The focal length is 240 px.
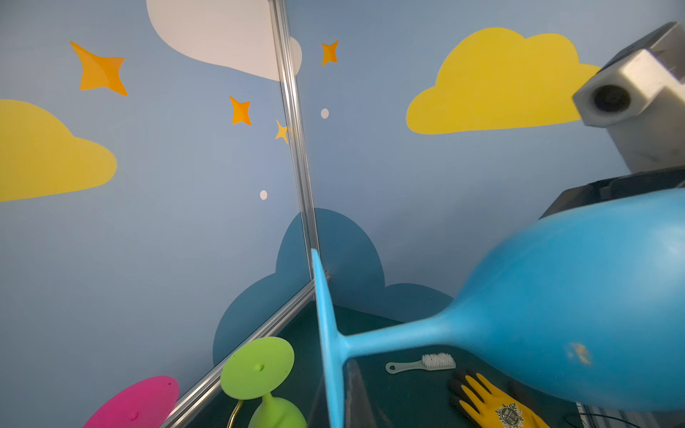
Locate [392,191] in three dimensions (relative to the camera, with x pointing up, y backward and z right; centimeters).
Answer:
(11.7, -67.0, 15.2)

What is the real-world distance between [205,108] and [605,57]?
736mm

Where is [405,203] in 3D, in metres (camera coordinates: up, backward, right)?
(0.085, -0.664, 0.186)

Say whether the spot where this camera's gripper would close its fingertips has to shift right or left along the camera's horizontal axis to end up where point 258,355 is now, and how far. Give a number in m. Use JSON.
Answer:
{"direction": "left", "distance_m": 0.087}

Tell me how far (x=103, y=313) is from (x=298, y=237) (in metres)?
0.49

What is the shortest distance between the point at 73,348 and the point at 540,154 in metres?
0.88

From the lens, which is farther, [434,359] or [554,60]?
[434,359]

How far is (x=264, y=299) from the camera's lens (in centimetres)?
69.5

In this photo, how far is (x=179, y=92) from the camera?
0.45 meters

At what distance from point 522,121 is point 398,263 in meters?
0.43

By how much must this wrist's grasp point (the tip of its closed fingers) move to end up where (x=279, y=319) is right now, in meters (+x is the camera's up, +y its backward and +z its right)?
(-0.174, -0.611, -0.169)

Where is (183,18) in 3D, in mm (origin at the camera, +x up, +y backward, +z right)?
(377, -446, -284)

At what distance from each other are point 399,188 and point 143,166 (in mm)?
557

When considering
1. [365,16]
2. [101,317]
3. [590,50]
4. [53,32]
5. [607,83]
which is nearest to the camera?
[607,83]

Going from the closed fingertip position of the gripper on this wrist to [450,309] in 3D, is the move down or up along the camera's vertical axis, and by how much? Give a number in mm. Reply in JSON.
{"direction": "up", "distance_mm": 22}

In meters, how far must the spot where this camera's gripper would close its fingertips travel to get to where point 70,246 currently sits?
0.46

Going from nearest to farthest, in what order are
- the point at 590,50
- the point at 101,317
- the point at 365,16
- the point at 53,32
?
the point at 53,32 < the point at 101,317 < the point at 590,50 < the point at 365,16

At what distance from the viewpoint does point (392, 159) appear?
0.64m

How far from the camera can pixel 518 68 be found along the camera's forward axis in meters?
0.47

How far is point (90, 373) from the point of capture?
37.6cm

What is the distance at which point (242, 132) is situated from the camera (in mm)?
575

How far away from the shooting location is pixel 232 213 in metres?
0.57

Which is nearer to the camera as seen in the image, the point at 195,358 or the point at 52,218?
the point at 52,218

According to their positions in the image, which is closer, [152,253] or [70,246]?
[70,246]

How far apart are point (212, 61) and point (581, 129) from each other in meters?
0.74

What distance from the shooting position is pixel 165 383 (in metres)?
0.24

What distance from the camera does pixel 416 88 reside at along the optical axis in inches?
22.12
